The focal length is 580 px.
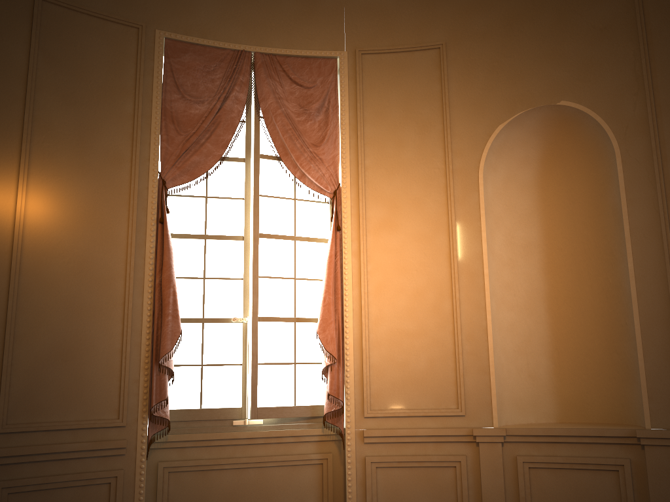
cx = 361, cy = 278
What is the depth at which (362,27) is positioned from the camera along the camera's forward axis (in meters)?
4.59

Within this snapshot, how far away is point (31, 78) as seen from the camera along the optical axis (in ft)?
12.1

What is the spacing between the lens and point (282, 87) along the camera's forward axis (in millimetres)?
4460

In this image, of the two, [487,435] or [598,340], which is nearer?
[487,435]

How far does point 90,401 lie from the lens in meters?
3.61

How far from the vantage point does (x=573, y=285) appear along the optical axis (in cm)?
432

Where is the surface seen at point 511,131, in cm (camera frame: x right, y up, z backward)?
(113, 110, -436)

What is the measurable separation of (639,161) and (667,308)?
980 mm

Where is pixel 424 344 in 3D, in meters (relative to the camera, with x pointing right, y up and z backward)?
(0.45, -0.48, -4.11)

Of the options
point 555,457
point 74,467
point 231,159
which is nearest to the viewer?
point 74,467

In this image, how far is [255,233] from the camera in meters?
4.27

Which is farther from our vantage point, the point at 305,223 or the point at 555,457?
the point at 305,223

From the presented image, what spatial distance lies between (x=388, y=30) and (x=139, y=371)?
10.3 feet

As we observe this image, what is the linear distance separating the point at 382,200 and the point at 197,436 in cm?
214

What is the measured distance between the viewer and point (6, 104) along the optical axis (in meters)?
3.60

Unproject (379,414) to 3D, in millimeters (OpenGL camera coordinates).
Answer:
(121, -948, -4033)

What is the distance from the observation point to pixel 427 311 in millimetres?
4154

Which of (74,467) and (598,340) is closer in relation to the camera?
(74,467)

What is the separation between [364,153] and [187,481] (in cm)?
267

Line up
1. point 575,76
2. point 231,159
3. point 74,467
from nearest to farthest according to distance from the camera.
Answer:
1. point 74,467
2. point 575,76
3. point 231,159

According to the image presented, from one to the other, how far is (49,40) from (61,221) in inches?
48.2

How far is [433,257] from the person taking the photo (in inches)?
166

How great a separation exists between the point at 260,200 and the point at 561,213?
2.29 meters
